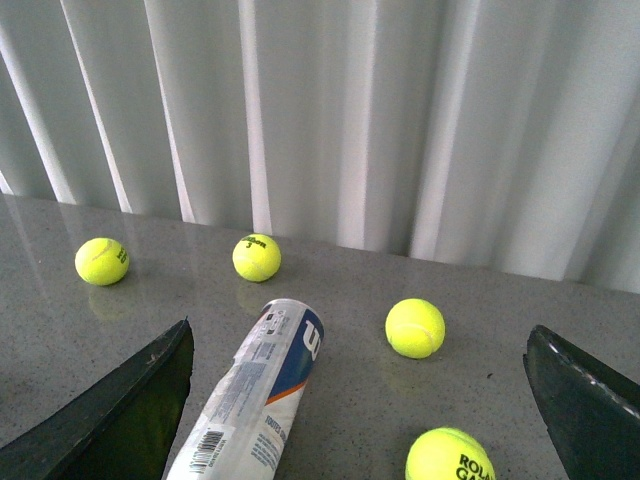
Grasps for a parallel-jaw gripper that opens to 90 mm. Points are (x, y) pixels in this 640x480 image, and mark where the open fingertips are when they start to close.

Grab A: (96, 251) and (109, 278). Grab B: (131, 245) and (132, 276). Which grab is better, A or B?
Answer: A

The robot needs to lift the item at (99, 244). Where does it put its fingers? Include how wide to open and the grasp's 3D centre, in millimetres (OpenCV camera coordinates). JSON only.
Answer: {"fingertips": [[69, 269], [135, 258]], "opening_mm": 85, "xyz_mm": [-305, 26, 556]}

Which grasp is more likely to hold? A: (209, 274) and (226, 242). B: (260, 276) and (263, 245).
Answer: B

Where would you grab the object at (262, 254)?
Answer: [[230, 254], [283, 264]]

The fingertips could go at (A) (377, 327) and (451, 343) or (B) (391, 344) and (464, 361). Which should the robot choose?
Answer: A

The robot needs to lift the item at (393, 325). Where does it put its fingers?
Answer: [[377, 333], [449, 327]]

